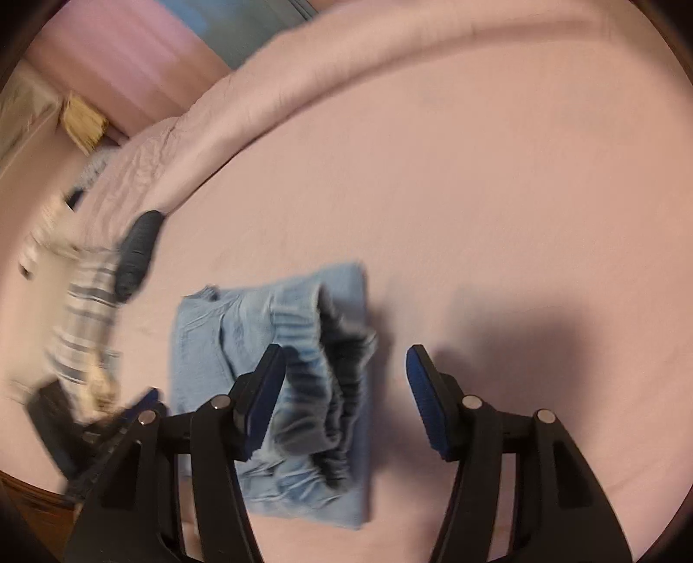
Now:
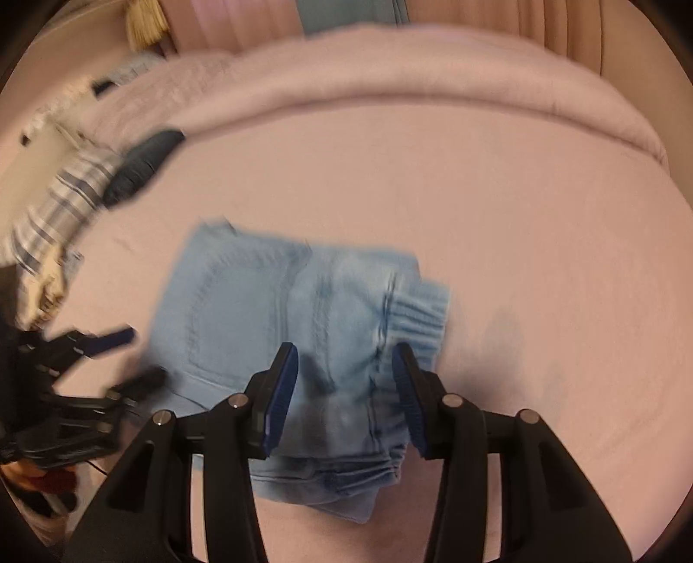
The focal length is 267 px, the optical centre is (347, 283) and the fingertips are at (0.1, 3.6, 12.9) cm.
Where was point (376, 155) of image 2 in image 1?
[314, 165]
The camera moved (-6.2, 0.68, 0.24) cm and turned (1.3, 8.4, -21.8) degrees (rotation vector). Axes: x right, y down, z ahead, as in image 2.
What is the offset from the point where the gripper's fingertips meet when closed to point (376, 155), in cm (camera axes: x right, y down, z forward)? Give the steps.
In image 1: (314, 165)
Lens distortion: small
Without the rotation = (314, 165) rotated by (-1.3, -8.4, 21.8) degrees = (321, 159)
Shift in x = 321 - 376 = -55 px
Pixels from centre = 321 - 347 = -26 px
Depth = (focal length * move right - pixels from centre * move ahead) / shift = (267 * (-6.2) - (-26) * 0.24) / (-55) = (-1655.4 - (-6.24)) / (-55) = -1649.16 / (-55) = 30.0 cm
Right of the camera ~ 3.5 cm
Down from the camera ~ -15.6 cm
Offset = (right, down, depth) - fingertips = (3.5, -15.6, 30.0) - (0.1, 3.6, 12.9) = (3.4, -19.2, 17.1) cm
Between the fingers? no
